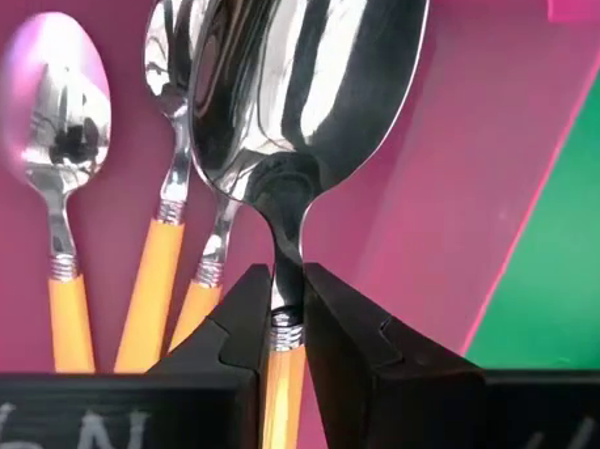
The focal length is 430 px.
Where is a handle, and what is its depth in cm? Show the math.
Pixel: (140, 347)
Edges: (133, 294), (169, 303)
Span in pixels = sqrt((169 - 133)**2 + (303 - 294)**2) = 37 px
Real span ~ 1.6 cm
Distance = focal length * real span / span in pixels = 430 * 1.6 / 37 = 18.6 cm
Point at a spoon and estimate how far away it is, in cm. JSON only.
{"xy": [50, 87], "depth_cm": 15.2}
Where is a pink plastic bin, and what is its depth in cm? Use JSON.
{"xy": [414, 229], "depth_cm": 16.7}
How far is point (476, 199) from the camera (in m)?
0.141
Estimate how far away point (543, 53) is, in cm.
12.2
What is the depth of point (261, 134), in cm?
9.4
